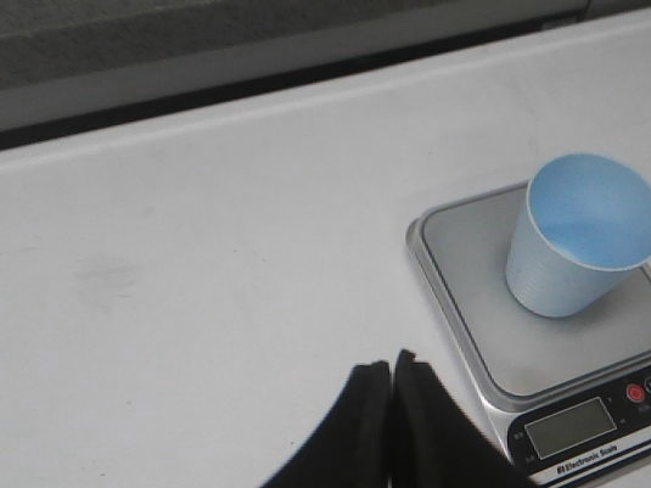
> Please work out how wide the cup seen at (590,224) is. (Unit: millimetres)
98 mm
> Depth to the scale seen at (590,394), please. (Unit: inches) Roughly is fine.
15 in
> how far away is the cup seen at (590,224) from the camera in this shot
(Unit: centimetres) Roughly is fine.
37 cm
